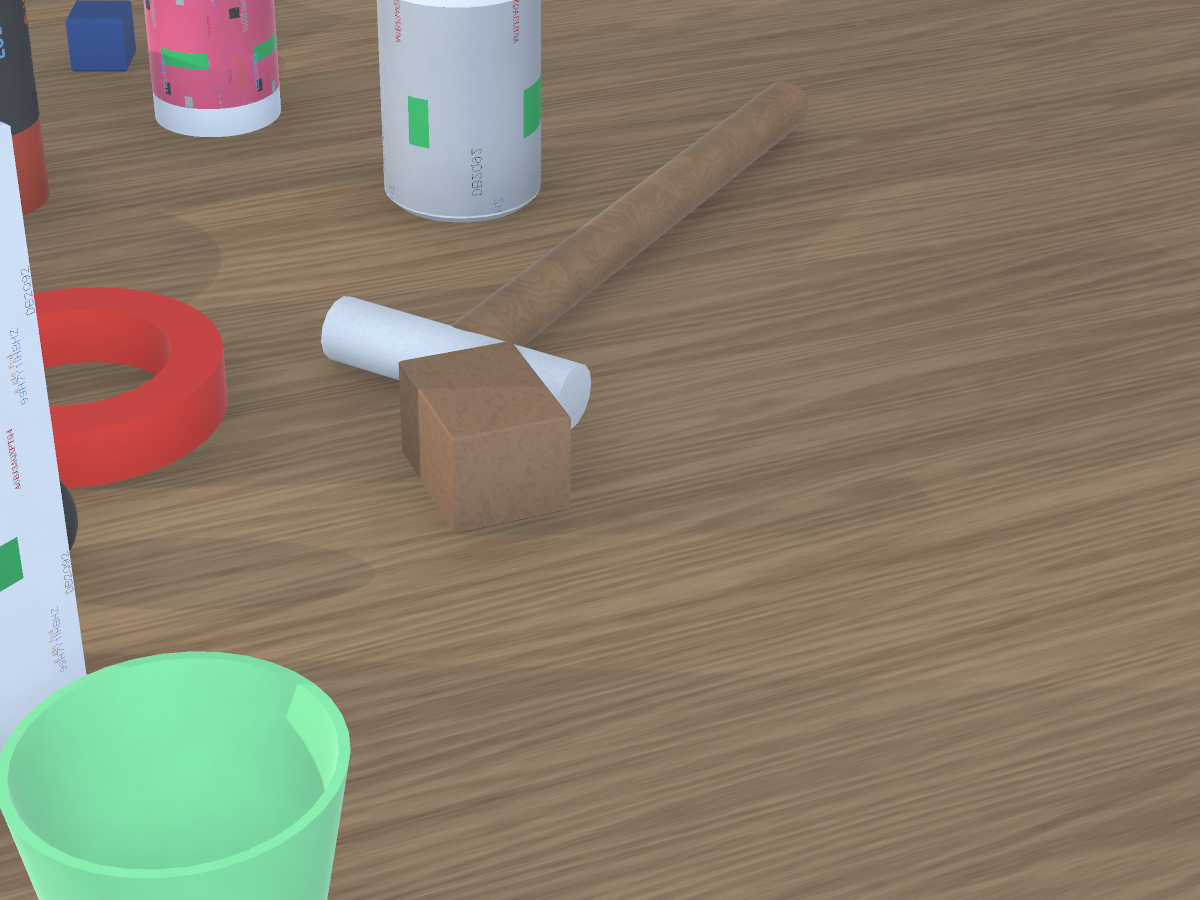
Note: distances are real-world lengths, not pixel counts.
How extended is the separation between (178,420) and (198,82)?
0.30 metres

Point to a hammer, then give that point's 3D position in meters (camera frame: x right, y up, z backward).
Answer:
(571, 261), at (-0.012, 0.080, -0.902)

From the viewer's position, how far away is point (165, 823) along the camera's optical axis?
59.0cm

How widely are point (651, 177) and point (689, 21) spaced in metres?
0.27

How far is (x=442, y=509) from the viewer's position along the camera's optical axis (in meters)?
0.78

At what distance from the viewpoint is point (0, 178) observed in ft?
1.87

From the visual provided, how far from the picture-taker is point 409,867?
62.0 cm

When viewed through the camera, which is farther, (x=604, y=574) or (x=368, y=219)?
(x=368, y=219)

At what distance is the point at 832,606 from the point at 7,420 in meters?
0.29

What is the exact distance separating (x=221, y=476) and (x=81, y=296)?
0.12 m

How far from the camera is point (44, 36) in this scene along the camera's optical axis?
46.46 inches

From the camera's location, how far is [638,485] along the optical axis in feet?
2.62

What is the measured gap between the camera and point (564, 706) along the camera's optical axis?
685 mm

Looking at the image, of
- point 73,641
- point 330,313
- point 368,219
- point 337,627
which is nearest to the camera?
point 73,641

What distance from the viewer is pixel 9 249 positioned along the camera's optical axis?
0.58m

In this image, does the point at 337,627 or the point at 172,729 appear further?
the point at 337,627

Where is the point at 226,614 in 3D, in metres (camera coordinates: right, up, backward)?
(-0.127, -0.056, -0.724)

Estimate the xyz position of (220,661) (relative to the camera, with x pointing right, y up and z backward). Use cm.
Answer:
(-10.2, -5.7, -57.4)
